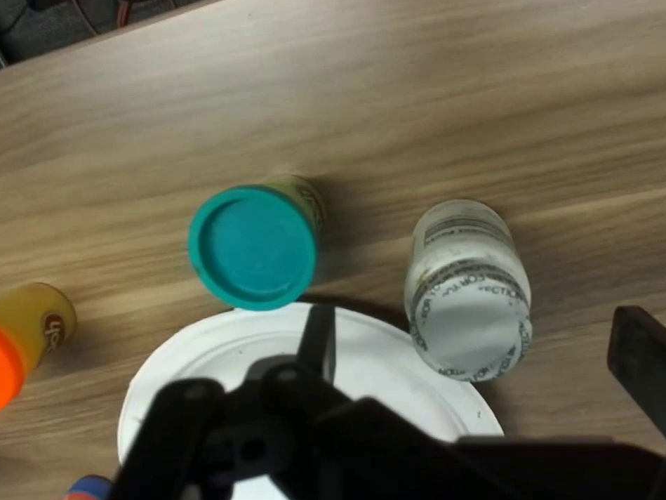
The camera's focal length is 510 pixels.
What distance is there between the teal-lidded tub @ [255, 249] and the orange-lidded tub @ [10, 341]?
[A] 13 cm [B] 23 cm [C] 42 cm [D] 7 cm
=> A
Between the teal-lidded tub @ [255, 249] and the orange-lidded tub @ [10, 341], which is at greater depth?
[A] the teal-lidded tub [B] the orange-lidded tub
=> B
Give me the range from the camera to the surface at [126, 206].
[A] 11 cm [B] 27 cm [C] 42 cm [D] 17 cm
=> B
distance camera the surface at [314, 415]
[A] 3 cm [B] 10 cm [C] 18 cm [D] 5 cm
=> B
